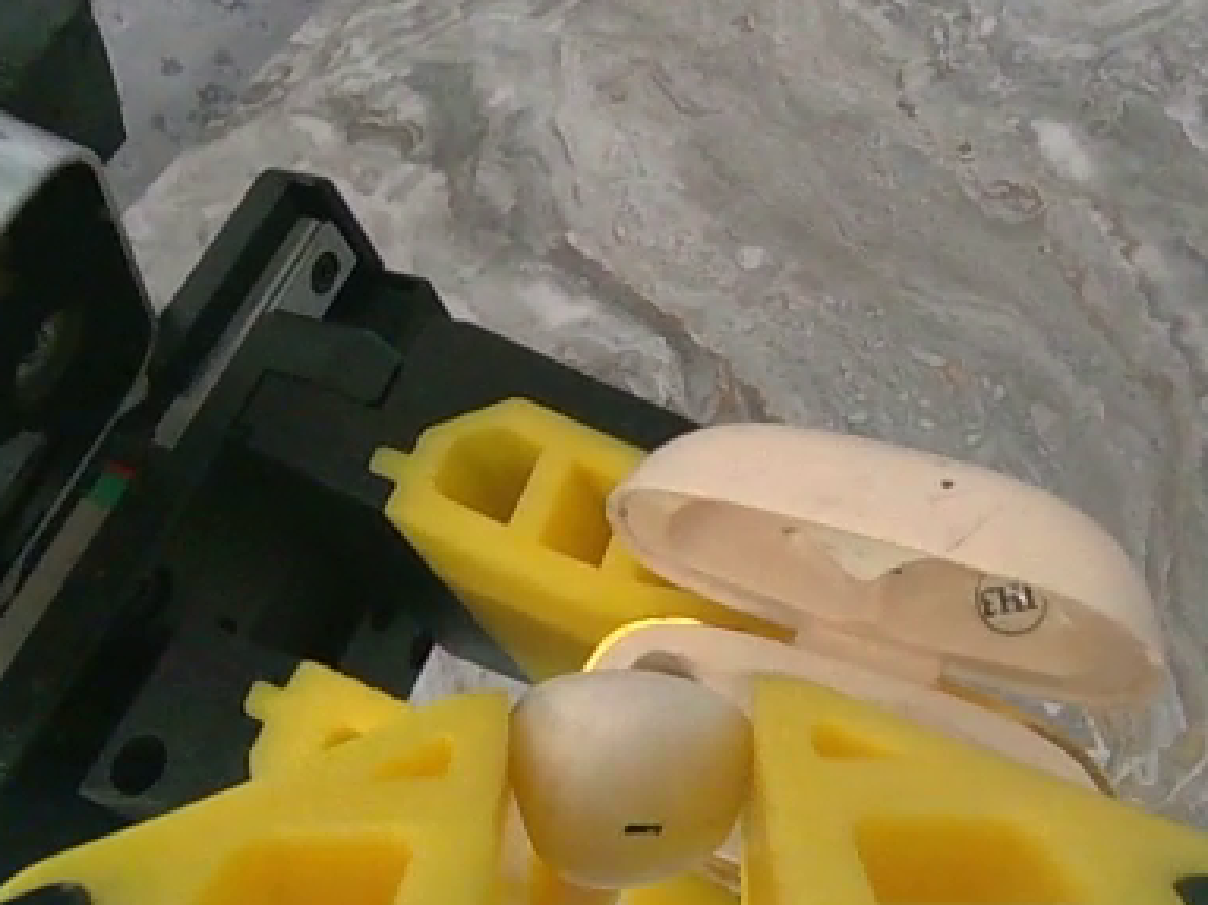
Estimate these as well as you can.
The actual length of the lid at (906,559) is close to 4.9 centimetres.
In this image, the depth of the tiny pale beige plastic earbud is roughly 8.3 centimetres.
